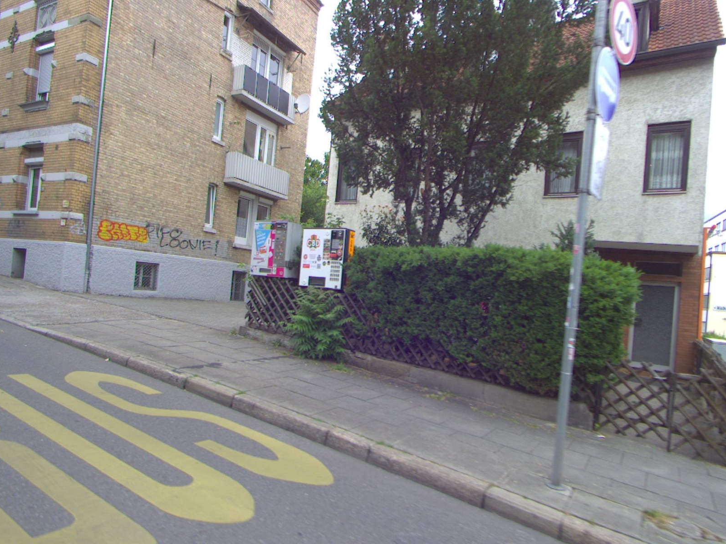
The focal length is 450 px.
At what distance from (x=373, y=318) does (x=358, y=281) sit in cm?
63

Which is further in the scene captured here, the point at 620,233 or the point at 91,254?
the point at 91,254

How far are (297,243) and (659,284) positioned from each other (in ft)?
26.5

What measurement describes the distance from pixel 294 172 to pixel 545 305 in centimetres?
1732

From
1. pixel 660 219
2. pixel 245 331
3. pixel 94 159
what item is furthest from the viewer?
pixel 94 159

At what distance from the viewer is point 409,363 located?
22.6 feet

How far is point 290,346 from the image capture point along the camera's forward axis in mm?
8216

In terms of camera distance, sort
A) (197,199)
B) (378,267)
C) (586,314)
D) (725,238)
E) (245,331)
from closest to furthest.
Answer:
1. (586,314)
2. (378,267)
3. (245,331)
4. (197,199)
5. (725,238)

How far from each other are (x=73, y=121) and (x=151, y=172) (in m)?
2.43

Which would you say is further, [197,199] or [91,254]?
[197,199]

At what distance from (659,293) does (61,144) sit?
1626cm

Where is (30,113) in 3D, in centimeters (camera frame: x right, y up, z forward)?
(-1012, 464, 1448)

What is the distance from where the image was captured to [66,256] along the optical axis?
1303 centimetres

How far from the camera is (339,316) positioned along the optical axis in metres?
7.65

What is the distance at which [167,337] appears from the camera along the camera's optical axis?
26.3 ft

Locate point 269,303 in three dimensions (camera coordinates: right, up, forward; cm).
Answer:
(-179, -61, 879)

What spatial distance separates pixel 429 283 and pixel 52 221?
12.1m

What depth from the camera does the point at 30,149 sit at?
14.8 metres

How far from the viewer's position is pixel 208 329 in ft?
30.8

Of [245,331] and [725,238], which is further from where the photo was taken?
[725,238]

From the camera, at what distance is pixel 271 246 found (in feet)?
28.4

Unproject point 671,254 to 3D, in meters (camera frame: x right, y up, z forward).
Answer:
(6.79, 0.37, 9.45)

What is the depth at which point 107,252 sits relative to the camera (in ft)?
45.8
